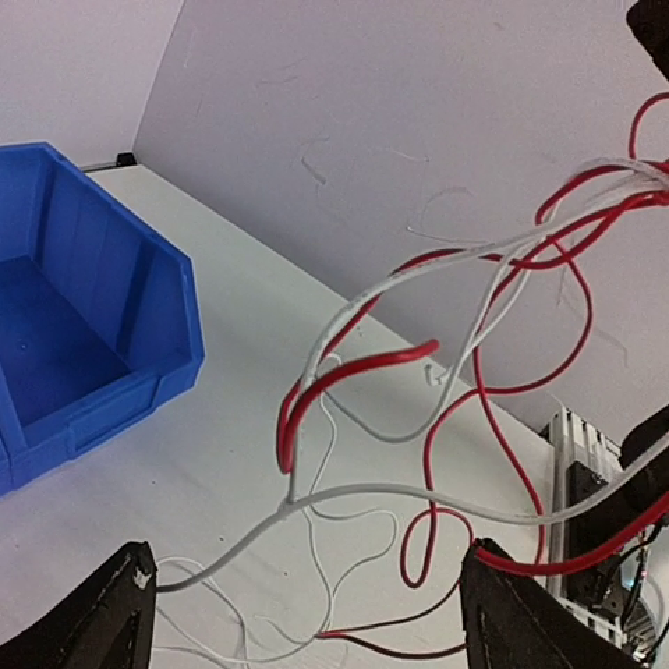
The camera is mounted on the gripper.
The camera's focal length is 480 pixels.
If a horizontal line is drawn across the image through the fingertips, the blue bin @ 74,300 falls above it.
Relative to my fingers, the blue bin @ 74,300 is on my left.
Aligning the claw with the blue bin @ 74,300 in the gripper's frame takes 0.197 m to the left and 0.048 m down.
